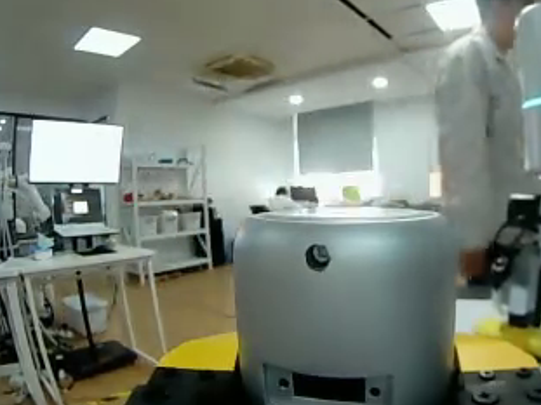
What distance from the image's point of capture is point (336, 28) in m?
3.329

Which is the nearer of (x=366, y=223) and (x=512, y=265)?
(x=366, y=223)

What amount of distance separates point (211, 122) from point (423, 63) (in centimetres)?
321.1

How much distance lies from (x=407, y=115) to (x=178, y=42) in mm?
3243

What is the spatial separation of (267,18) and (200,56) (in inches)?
45.94

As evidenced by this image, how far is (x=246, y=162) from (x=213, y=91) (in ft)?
4.219

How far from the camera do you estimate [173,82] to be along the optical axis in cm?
477.9

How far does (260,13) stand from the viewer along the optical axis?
3.015 m

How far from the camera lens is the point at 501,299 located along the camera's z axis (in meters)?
0.338

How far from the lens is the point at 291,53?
3971 mm

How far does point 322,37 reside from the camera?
3533mm

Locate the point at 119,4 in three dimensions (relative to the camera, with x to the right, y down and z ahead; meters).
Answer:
(-1.396, -1.623, 2.654)

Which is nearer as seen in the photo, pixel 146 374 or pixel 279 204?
pixel 146 374

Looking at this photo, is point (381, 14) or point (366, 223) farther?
point (381, 14)

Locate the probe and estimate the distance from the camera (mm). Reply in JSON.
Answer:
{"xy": [347, 393], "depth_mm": 69}

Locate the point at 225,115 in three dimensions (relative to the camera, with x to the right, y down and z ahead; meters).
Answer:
(-0.744, -1.349, 5.703)

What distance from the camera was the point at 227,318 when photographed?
9.775 feet

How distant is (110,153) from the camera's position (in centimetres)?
212.9
